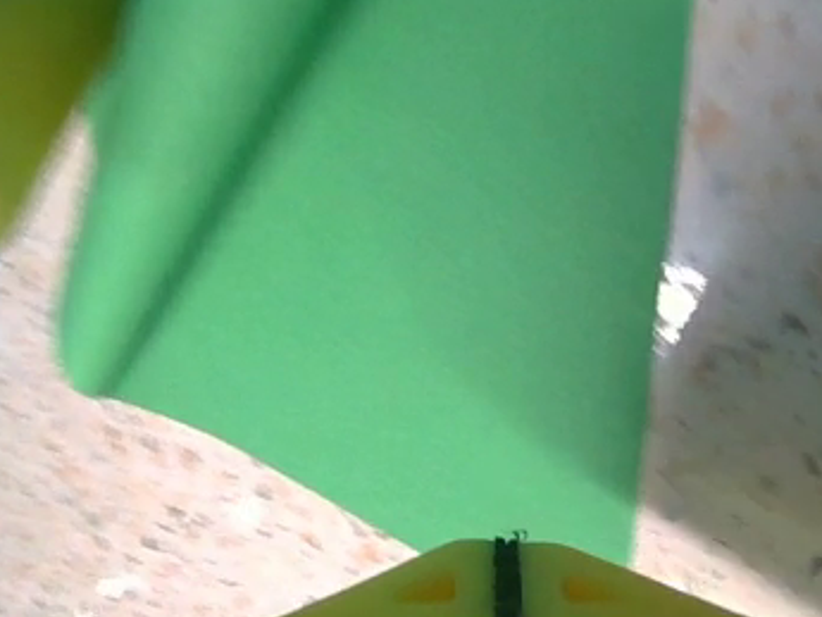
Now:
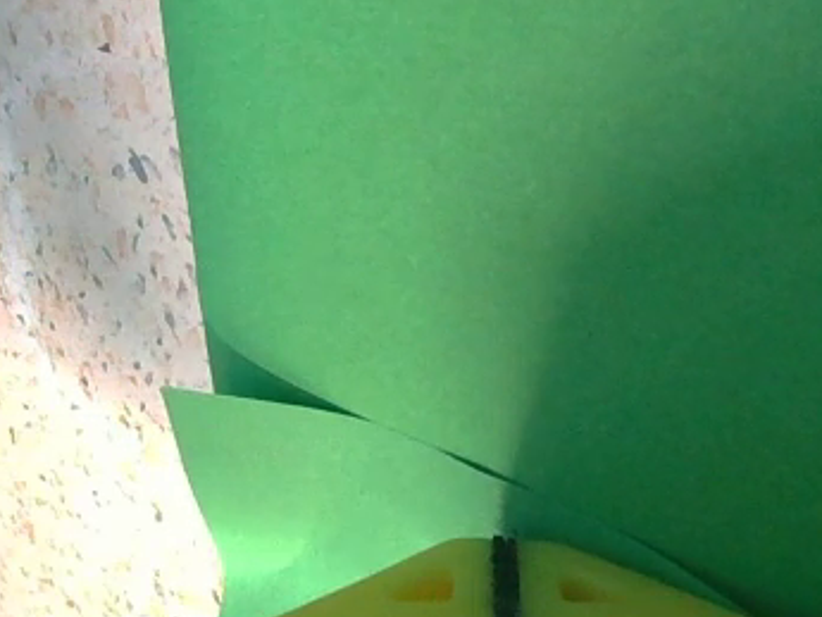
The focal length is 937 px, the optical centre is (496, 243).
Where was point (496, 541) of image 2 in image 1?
on the gripper
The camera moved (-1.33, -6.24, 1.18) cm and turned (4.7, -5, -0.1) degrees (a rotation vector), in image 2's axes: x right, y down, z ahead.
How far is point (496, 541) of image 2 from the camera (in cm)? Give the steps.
Same point in image 1: it moves with the camera, so can't triangulate
Depth ≈ 8.8 cm
